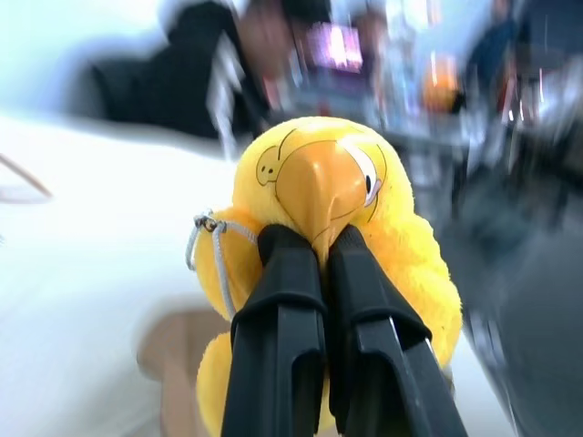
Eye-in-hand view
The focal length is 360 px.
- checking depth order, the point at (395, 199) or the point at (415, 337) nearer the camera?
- In the depth comparison of the point at (395, 199) and the point at (415, 337), the closer one is the point at (415, 337).
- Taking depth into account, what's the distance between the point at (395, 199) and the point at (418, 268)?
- Taking depth into account, the point at (395, 199) and the point at (418, 268) are 22 mm apart.
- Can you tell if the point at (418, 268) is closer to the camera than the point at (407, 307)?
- no
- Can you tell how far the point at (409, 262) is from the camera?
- From the viewpoint of this photo, the point at (409, 262) is 109 mm away.
